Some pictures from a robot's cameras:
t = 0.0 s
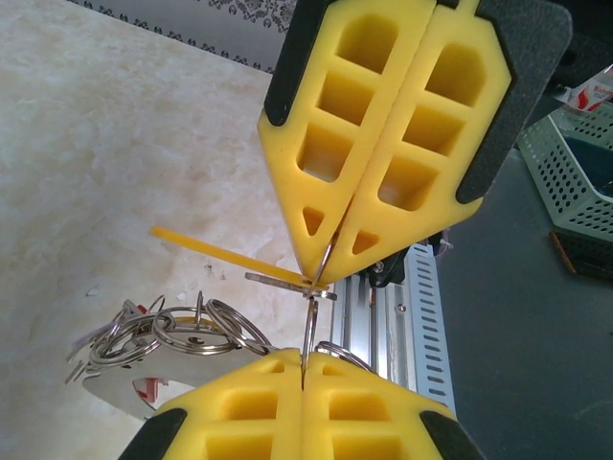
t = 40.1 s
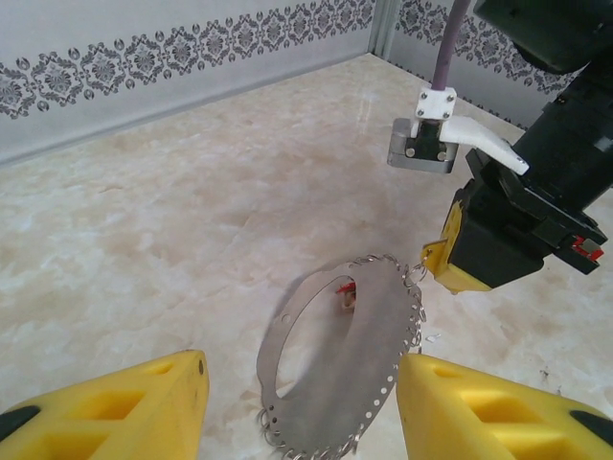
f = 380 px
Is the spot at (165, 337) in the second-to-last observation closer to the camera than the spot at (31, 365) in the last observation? yes
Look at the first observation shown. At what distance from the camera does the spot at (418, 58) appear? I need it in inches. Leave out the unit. 2.9
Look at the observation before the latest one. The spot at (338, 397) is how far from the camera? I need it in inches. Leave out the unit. 2.8
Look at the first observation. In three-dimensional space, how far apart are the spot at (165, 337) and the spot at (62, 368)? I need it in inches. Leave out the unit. 9.1
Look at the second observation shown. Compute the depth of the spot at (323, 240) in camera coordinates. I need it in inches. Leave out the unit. 16.8
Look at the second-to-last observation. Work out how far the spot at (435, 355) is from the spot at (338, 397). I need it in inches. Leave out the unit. 13.8
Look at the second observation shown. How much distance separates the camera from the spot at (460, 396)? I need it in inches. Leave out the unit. 2.8
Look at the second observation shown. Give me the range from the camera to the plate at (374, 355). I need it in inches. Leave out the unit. 11.5
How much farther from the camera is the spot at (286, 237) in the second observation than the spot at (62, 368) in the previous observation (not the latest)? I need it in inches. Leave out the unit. 5.8
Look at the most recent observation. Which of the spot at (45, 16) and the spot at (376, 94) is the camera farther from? spot at (376, 94)
